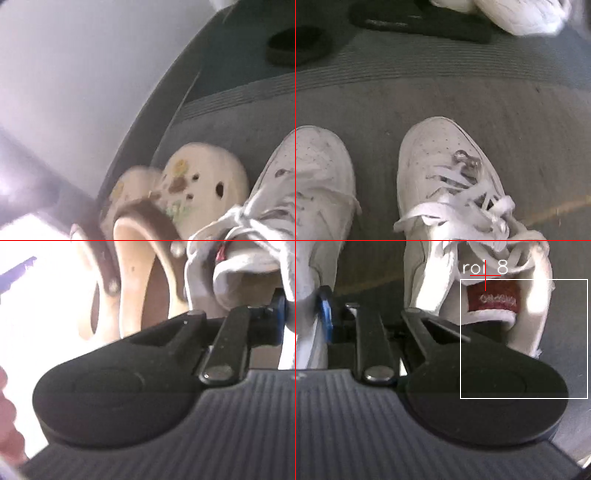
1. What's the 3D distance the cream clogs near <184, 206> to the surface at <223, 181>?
Taking depth into account, the cream clogs near <184, 206> and the surface at <223, 181> are 1.9 inches apart.
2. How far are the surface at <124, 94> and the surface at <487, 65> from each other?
The surface at <124, 94> and the surface at <487, 65> are 24.0 inches apart.
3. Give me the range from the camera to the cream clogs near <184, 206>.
As far as I can tell, the cream clogs near <184, 206> are 9.7 inches from the camera.
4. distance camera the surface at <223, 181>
From the viewpoint of this photo, the surface at <223, 181> is 10.6 inches away.
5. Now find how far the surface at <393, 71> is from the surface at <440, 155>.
Taking depth into account, the surface at <440, 155> and the surface at <393, 71> are 9.1 inches apart.
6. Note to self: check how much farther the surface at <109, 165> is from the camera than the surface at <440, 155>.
Along the viewing axis, the surface at <109, 165> lies beyond the surface at <440, 155> by 6.8 inches.
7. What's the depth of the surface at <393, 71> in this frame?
The z-distance from the camera to the surface at <393, 71> is 13.3 inches.
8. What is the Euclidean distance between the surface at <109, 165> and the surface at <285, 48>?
In the real scene, the surface at <109, 165> and the surface at <285, 48> are separated by 14.1 inches, point to point.
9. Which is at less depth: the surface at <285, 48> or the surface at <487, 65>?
In the depth comparison of the surface at <285, 48> and the surface at <487, 65>, the closer one is the surface at <487, 65>.
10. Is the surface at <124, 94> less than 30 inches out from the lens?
Yes
